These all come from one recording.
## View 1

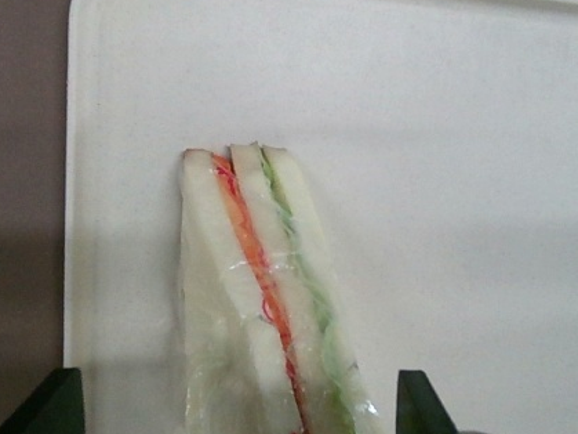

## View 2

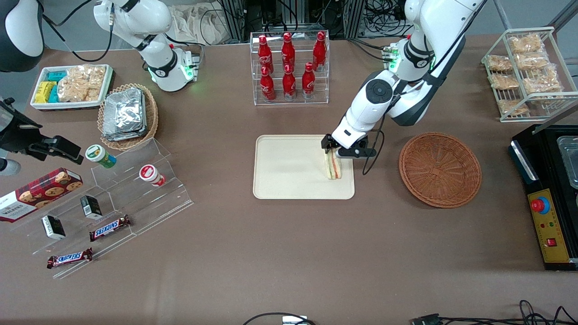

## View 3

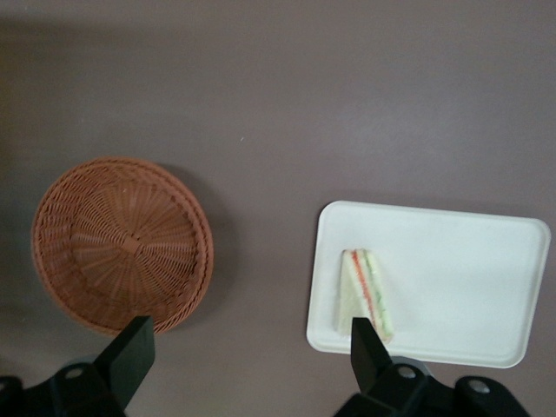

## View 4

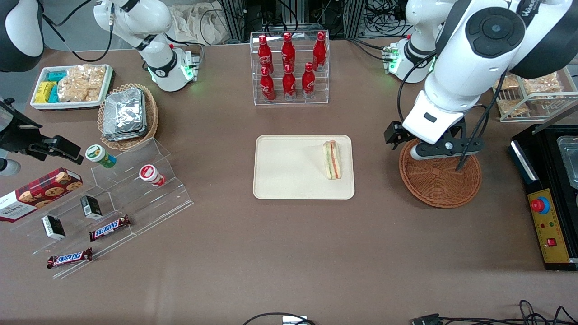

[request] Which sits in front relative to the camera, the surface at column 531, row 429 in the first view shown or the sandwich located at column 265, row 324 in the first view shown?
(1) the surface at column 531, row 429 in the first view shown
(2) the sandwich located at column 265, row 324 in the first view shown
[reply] (2) the sandwich located at column 265, row 324 in the first view shown
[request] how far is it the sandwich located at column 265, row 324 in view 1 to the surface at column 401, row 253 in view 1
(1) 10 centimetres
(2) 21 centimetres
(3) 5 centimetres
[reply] (1) 10 centimetres
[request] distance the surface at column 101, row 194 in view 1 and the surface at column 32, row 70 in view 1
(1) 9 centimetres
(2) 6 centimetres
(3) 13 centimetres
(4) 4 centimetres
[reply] (2) 6 centimetres
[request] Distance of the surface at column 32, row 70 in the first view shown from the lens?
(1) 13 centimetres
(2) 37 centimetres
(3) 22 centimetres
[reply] (3) 22 centimetres
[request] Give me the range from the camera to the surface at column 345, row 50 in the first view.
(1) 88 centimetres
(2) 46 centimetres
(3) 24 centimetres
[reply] (3) 24 centimetres
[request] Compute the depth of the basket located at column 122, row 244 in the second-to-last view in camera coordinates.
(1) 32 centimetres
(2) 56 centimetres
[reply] (2) 56 centimetres
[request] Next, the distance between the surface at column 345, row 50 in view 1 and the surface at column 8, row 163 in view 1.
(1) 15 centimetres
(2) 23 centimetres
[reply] (1) 15 centimetres
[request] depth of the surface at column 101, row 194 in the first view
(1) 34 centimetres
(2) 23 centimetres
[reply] (2) 23 centimetres
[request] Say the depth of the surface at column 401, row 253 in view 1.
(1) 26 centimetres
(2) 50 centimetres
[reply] (1) 26 centimetres
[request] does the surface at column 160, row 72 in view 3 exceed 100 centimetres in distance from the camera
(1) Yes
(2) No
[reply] (2) No
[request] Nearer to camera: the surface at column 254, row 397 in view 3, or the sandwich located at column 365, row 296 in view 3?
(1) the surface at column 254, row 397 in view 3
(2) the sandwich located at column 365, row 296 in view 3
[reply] (2) the sandwich located at column 365, row 296 in view 3
